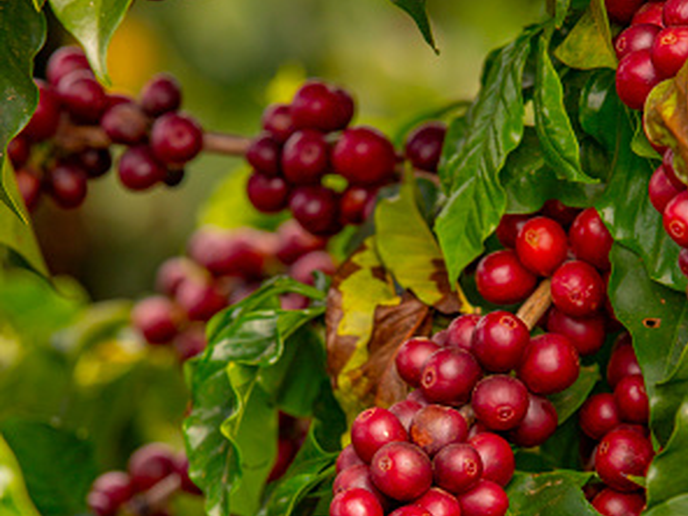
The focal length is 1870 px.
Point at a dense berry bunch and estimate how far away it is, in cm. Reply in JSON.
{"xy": [224, 280], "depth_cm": 63.5}
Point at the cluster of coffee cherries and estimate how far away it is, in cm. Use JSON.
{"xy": [570, 342], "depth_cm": 45.0}
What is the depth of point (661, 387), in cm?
42.1
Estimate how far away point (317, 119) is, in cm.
52.1
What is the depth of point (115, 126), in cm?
53.7
